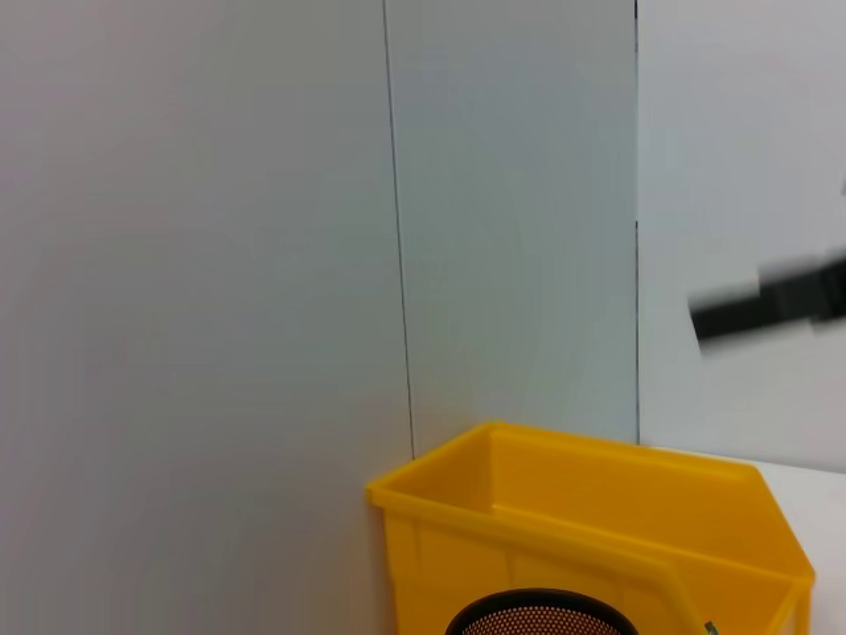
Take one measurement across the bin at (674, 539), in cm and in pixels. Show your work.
Real size ≈ 22.9 cm
Edges: (385, 528), (789, 528)
Size in pixels = 789 − 385 = 404 px
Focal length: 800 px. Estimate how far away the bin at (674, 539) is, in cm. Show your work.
Depth = focal length × real size / size in pixels = 800 × 22.9 / 404 = 45.3 cm
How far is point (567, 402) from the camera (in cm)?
70.3
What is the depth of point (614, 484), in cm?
52.0
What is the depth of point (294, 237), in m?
0.407
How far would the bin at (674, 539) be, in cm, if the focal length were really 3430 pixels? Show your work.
Depth = focal length × real size / size in pixels = 3430 × 22.9 / 404 = 194.4 cm
